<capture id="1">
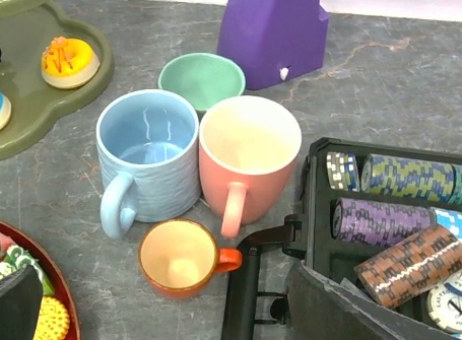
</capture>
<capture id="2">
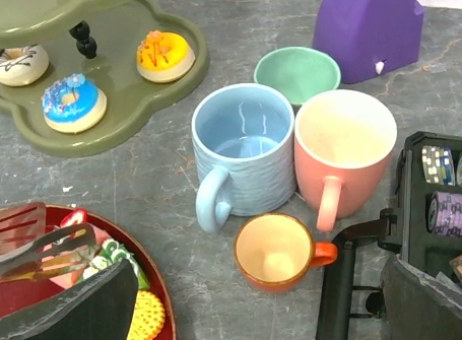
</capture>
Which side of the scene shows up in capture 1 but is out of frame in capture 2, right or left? right
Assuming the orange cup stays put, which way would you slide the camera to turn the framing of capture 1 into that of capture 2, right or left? left
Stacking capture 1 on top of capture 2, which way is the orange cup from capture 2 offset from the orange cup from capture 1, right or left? right
